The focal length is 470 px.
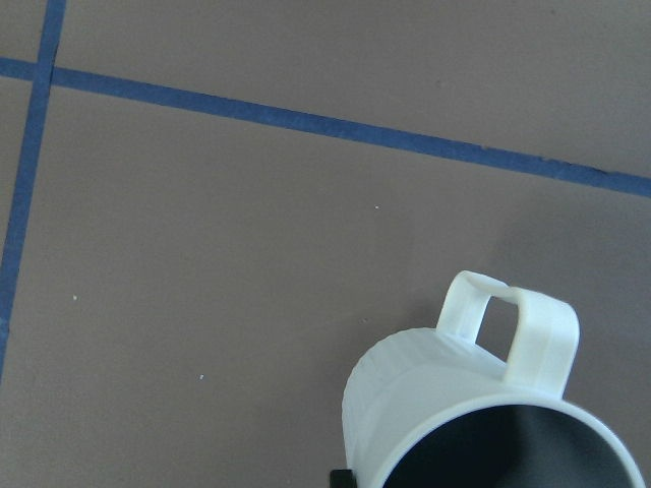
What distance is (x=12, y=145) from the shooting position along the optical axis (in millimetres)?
247

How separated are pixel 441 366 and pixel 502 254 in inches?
3.09

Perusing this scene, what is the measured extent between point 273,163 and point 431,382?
13.4cm

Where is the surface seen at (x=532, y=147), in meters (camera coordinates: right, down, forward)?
(0.108, -0.052, 0.247)

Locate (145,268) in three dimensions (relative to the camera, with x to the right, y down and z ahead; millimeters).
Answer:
(-94, 12, 248)

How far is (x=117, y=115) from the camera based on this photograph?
24.7 centimetres

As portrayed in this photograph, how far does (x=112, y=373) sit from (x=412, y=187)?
0.609ft

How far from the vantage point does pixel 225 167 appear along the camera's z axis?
247 mm

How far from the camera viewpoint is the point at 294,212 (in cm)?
24.8

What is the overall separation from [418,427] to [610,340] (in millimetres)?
148

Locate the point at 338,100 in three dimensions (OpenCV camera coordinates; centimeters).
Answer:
(0.6, -7.6, 24.7)

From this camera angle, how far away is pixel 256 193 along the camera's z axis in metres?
0.25

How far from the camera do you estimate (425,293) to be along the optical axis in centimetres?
24.9

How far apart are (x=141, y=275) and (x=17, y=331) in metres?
0.07

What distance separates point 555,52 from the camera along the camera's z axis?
24.6 centimetres

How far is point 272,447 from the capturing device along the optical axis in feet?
0.82

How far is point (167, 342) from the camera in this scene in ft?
0.82

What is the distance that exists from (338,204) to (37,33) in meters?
0.18
